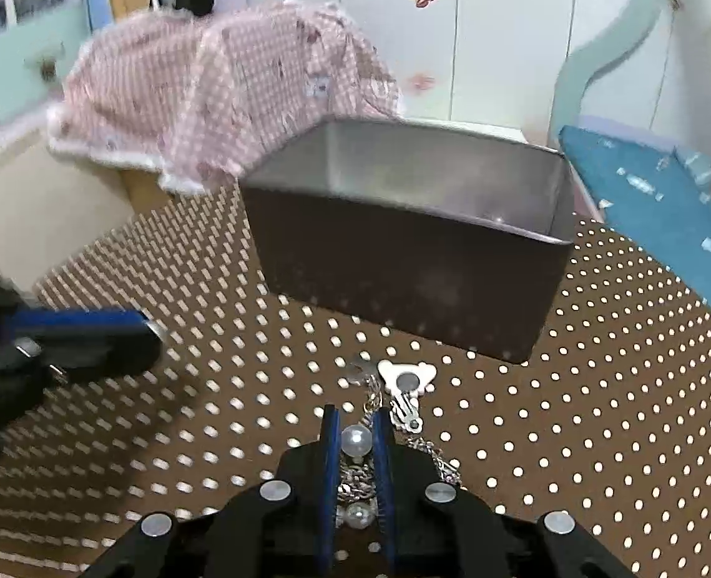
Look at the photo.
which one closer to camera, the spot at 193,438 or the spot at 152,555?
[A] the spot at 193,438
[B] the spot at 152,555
[B] the spot at 152,555
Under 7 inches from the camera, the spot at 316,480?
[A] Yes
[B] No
[A] Yes
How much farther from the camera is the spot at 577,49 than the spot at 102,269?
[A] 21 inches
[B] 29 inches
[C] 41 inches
[B] 29 inches
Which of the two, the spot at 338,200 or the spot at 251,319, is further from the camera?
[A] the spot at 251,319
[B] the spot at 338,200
[A] the spot at 251,319
